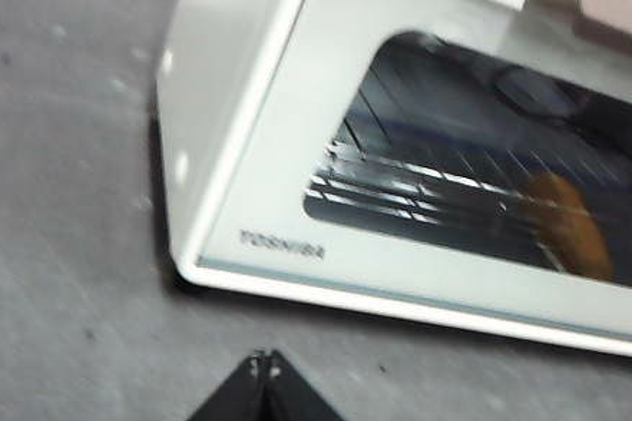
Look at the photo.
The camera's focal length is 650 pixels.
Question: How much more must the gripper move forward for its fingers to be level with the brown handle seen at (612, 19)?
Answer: Approx. 0.130 m.

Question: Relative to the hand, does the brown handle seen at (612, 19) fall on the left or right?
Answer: The answer is right.

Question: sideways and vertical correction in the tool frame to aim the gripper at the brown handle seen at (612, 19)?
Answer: Move 0.118 m right and 0.064 m up.

